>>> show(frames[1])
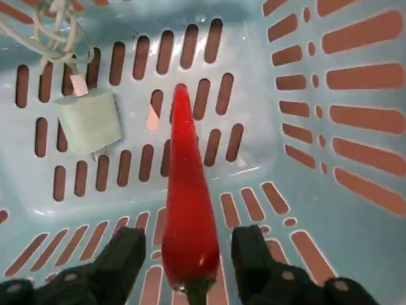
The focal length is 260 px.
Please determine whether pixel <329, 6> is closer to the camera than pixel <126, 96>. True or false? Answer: True
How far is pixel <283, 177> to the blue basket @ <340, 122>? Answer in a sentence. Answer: The real-world distance between pixel <283, 177> and the blue basket @ <340, 122> is approximately 10 cm.
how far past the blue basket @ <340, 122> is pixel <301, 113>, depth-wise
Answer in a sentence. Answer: The extra depth of pixel <301, 113> over the blue basket @ <340, 122> is 4 cm.
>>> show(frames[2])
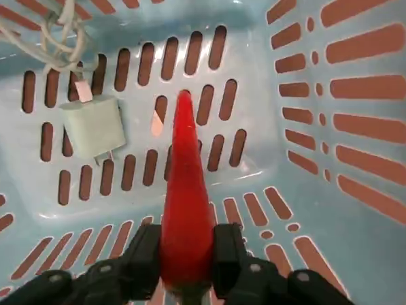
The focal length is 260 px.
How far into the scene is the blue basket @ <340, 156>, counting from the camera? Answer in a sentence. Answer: Along the camera's viewing axis, the blue basket @ <340, 156> is 16 cm out.
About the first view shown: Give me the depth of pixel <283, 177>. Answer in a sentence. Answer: Pixel <283, 177> appears at a camera distance of 24 cm.
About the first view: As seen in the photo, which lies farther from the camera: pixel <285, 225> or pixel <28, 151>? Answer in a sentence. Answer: Depth comparison of pixel <285, 225> and pixel <28, 151>: the farther is pixel <28, 151>.
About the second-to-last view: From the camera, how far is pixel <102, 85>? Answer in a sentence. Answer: The depth of pixel <102, 85> is 24 cm.
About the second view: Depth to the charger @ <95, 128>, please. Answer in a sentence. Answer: The camera sees the charger @ <95, 128> at a depth of 22 cm.
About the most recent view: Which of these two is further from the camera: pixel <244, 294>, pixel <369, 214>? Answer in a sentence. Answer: As for pixel <244, 294> and pixel <369, 214>, the farther away is pixel <369, 214>.
